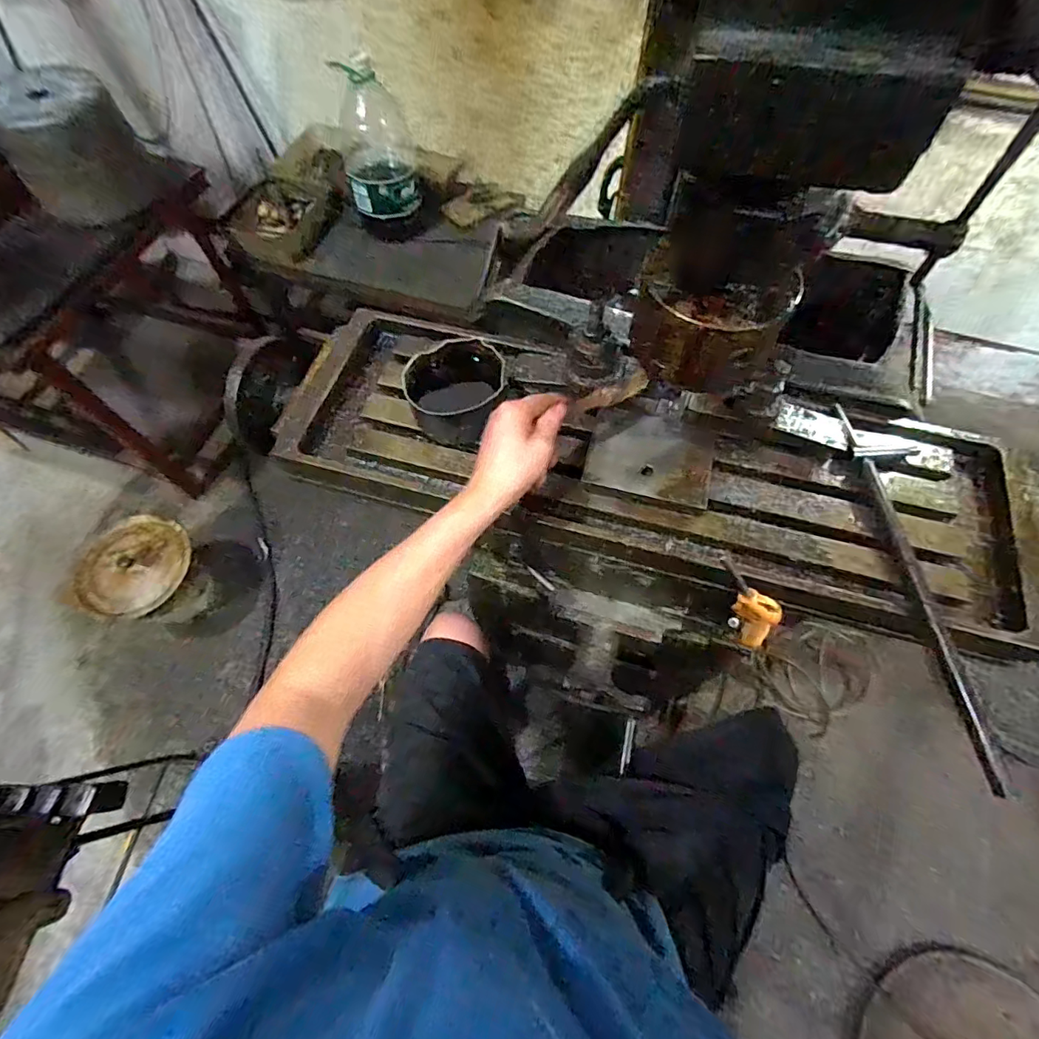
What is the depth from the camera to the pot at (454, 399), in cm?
55.5
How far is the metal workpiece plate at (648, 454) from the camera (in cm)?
53.1
